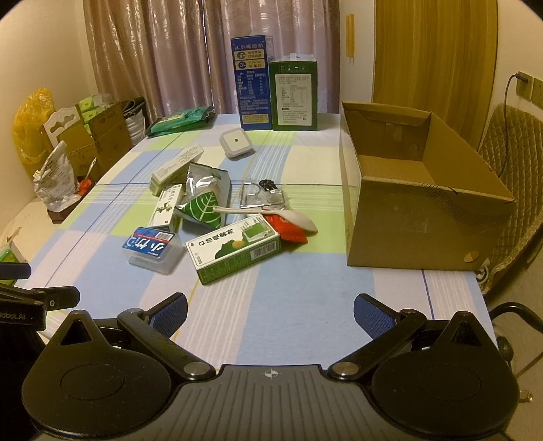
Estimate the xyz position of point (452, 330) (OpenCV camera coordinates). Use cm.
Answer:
(6.0, 3.2, 6.4)

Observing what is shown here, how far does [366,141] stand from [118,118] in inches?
56.06

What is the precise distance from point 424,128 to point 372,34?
437 millimetres

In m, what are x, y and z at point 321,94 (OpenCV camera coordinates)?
(0.326, -0.892, 1.415)

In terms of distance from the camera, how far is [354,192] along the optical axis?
0.915 feet

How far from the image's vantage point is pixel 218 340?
0.26 meters

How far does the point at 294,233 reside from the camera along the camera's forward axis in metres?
0.35

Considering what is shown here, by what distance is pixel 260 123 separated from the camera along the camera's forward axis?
2.218 feet

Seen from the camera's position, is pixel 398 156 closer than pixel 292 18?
Yes

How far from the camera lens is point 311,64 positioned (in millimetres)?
531

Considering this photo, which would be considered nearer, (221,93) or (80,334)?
(80,334)

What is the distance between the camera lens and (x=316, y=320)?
0.27m

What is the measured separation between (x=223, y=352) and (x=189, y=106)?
5.762ft

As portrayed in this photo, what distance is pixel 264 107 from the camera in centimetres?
63.8

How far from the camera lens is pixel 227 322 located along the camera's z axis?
273 millimetres

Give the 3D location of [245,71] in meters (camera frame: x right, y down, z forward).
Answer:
(-0.066, -0.431, 0.569)

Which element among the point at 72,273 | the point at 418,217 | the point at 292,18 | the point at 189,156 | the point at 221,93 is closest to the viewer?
the point at 418,217

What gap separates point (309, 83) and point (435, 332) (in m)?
0.65

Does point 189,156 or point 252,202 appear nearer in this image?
point 252,202

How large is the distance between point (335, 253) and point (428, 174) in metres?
0.34

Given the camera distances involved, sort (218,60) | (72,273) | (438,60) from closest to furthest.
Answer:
1. (72,273)
2. (438,60)
3. (218,60)

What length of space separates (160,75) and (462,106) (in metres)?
1.76

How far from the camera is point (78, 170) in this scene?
107.1 cm
